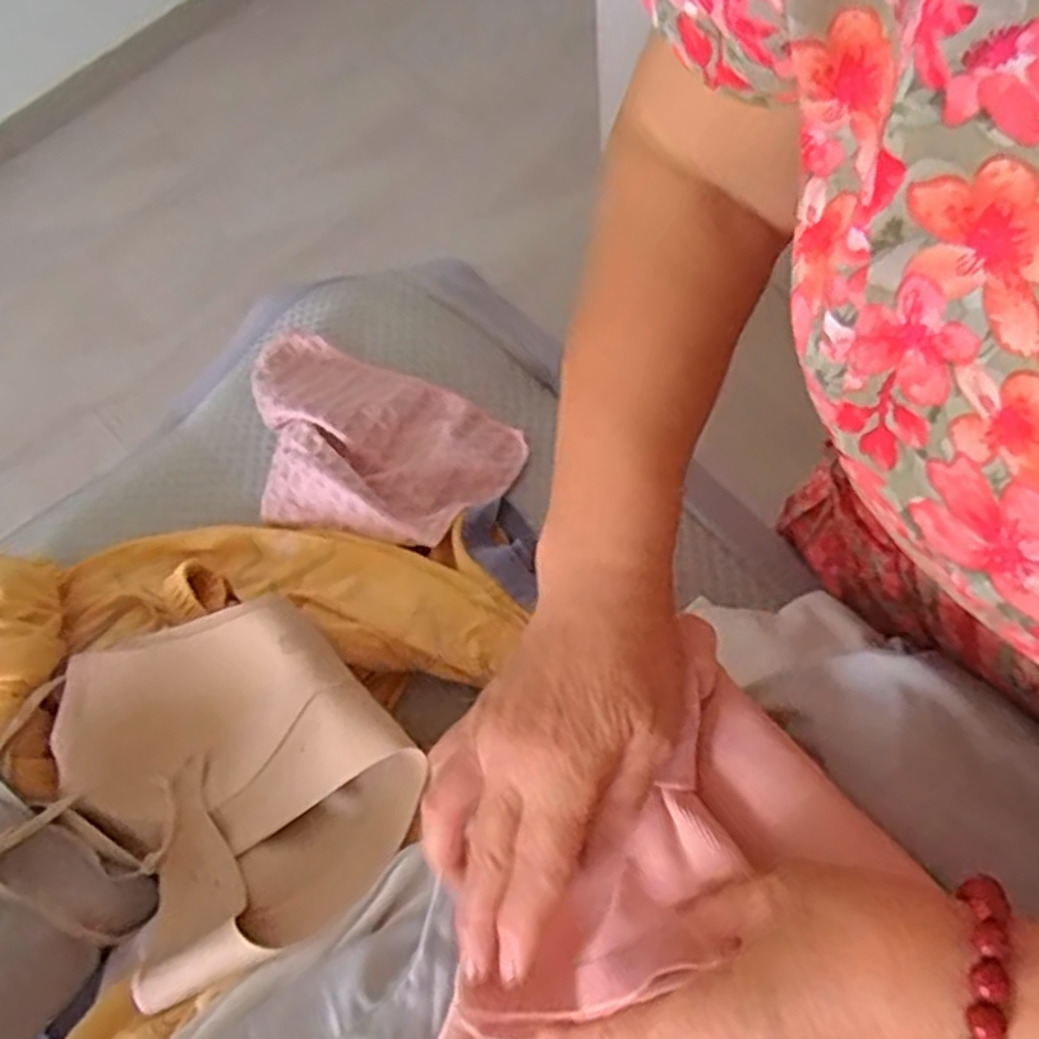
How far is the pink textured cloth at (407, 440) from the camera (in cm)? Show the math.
Edge pixels: (273, 449), (528, 449)
Actual span ~ 16.6 cm
Span in the image = 528 - 273 = 255 px
Focal length ~ 880 px
Distance = focal length * actual span / span in the image = 880 * 16.6 / 255 = 57.3 cm
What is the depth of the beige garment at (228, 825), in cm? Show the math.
Edge pixels: (187, 623), (295, 944)
Actual span ~ 16.9 cm
Span in the image = sqrt((295 - 187)**2 + (944 - 623)**2) = 339 px
Distance = focal length * actual span / span in the image = 880 * 16.9 / 339 = 43.9 cm
